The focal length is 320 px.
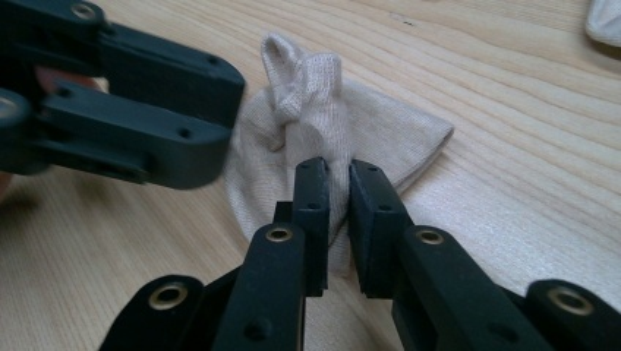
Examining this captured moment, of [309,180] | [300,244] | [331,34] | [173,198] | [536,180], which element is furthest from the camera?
[331,34]

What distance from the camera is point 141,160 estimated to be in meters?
0.086

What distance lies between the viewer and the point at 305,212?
2.78 inches

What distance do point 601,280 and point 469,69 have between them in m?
0.091

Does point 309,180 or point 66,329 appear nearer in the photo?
point 309,180

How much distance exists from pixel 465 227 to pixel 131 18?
0.271m

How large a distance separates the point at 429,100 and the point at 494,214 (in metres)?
0.055

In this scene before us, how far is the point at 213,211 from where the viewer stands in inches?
5.27

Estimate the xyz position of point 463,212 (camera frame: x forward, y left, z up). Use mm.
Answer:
(108, -52, -13)

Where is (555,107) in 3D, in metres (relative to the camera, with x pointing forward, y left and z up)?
(0.118, -0.092, 0.025)

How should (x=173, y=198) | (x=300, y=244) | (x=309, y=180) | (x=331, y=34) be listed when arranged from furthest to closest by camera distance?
1. (x=331, y=34)
2. (x=173, y=198)
3. (x=309, y=180)
4. (x=300, y=244)

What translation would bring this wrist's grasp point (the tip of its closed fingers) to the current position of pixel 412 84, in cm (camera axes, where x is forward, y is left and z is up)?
(2.9, -3.7, 4.7)

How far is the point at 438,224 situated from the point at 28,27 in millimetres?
142

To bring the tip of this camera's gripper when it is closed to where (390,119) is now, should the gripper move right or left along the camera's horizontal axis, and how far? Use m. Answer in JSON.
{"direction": "right", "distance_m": 0.017}

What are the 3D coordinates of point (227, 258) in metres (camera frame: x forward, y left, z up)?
(0.120, 0.031, -0.031)

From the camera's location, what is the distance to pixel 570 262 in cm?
9.3

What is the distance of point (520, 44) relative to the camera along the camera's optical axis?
0.451ft

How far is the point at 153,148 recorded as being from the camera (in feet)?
0.275

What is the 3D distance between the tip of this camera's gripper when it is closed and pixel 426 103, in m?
0.059

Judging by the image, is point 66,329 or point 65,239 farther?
point 65,239

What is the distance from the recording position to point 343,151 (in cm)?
9.5

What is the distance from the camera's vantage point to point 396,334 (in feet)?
0.310

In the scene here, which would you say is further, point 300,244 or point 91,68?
point 91,68

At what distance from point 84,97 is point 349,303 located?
93 mm

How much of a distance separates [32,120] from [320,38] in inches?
5.41

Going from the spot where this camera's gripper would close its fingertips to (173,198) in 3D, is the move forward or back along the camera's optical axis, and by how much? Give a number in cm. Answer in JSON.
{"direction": "forward", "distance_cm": 3.0}

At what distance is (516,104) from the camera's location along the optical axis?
0.123m
